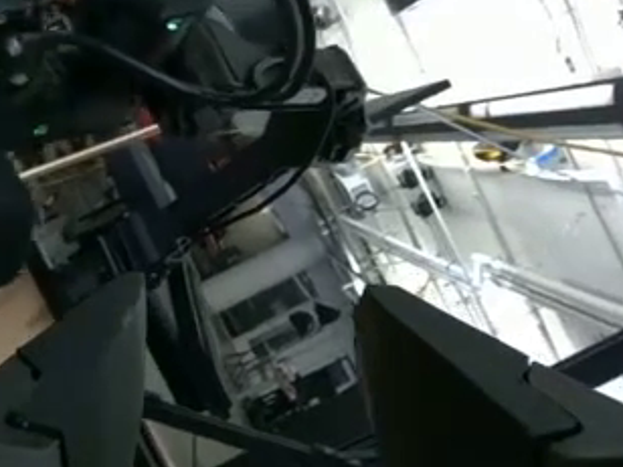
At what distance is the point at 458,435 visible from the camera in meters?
0.08

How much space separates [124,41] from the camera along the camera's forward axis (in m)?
0.28

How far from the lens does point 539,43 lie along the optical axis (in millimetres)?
3657

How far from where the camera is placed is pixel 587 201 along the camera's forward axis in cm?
399.7

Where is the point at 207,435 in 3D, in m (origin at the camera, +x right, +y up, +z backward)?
(-0.129, -0.245, -0.800)

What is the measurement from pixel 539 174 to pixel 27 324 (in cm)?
411.6

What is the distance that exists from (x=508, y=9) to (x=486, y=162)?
1.26 metres

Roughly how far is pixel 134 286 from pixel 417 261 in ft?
16.00

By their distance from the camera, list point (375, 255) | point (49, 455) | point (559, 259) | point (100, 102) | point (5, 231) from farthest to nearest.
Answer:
1. point (375, 255)
2. point (559, 259)
3. point (100, 102)
4. point (5, 231)
5. point (49, 455)

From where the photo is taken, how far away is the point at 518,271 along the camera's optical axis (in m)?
4.77

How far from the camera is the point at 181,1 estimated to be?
0.903ft

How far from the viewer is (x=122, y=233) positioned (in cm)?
77.8

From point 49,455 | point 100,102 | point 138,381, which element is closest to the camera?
point 49,455

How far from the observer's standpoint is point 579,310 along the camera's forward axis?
4.34 m

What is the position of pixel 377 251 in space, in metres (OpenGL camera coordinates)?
(0.449, -0.124, -4.918)

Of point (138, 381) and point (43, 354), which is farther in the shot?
point (138, 381)

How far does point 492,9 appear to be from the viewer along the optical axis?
3.88 m

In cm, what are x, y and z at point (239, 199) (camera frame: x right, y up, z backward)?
(-7.8, 3.7, -69.5)

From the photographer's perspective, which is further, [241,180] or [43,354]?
[241,180]

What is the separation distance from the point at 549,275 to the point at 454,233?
67.5 centimetres

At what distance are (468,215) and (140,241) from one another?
14.285 ft

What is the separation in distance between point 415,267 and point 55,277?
14.129 ft
